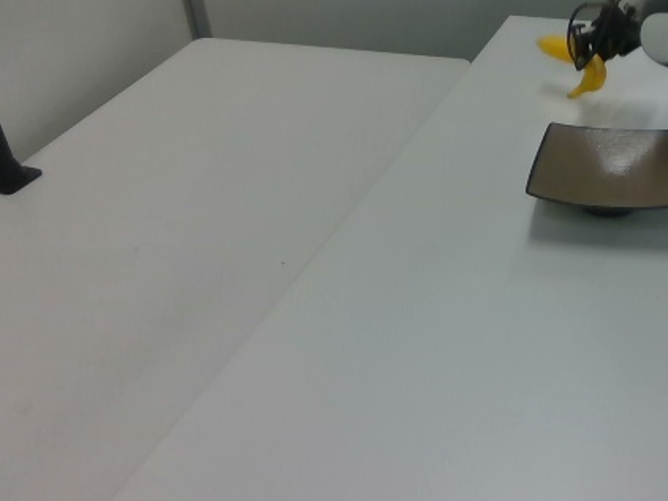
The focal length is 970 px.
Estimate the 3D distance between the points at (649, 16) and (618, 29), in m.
0.180
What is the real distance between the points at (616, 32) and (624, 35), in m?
0.013
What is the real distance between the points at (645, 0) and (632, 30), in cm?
7.7
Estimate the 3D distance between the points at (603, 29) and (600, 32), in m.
0.009
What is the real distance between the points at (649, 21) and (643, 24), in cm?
1.4
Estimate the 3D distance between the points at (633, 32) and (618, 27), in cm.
2.5
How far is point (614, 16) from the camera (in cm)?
141.3
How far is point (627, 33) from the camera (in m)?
1.428
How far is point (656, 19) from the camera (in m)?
1.239
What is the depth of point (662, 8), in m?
1.234
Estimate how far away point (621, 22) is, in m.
1.411
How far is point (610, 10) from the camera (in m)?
1.417
